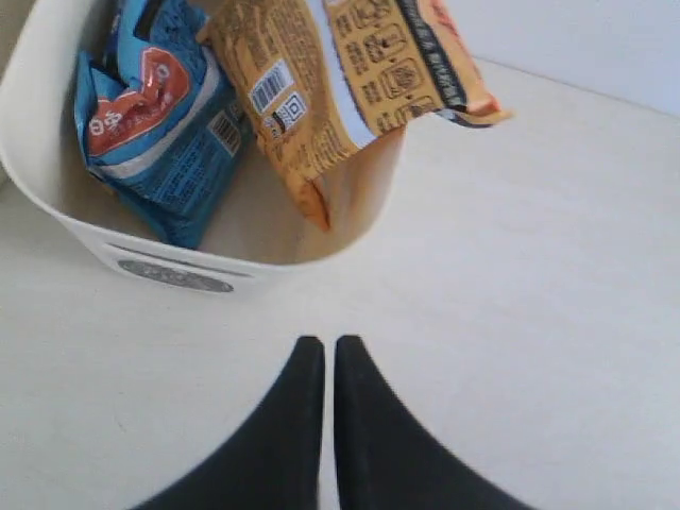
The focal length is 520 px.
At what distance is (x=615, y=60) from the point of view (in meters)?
0.454

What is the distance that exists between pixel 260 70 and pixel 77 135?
0.354ft

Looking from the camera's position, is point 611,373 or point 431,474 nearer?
point 431,474

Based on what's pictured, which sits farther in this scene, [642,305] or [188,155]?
[642,305]

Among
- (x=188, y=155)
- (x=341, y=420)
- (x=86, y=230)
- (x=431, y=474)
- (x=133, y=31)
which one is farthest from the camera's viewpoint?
(x=188, y=155)

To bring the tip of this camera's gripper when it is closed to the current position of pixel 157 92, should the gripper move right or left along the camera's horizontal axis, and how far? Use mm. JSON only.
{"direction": "left", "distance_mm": 95}

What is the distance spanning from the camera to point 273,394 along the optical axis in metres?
0.089

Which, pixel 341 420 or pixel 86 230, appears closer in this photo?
pixel 341 420

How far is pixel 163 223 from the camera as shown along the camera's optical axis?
33.0 cm

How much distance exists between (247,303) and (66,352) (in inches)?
4.51

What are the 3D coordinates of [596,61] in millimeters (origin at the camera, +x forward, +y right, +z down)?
(460, 224, -149)

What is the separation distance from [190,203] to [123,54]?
9.6 centimetres

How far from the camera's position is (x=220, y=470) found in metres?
0.067

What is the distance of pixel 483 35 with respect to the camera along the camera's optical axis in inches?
17.86

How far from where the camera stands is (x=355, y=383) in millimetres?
93

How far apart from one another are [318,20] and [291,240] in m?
0.160

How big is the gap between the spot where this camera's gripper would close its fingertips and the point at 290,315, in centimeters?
25.2

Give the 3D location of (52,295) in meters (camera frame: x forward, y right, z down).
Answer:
(0.339, -0.183, 0.041)

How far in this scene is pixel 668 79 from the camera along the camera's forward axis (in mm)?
464

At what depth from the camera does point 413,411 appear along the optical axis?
0.366m

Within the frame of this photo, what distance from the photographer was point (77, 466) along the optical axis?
313 millimetres

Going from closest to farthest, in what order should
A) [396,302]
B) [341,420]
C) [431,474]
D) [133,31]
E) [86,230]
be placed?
[431,474], [341,420], [86,230], [133,31], [396,302]

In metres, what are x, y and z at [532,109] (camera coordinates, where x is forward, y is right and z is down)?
(0.473, 0.174, -0.110)

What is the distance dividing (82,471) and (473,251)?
0.306 m

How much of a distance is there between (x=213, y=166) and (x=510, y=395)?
0.876ft

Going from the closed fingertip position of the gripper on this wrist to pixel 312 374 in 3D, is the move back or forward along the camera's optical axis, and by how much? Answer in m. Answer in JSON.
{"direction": "back", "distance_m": 0.024}

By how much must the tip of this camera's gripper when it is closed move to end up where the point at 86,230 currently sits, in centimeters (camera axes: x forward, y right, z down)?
(10.2, -10.6, -3.3)
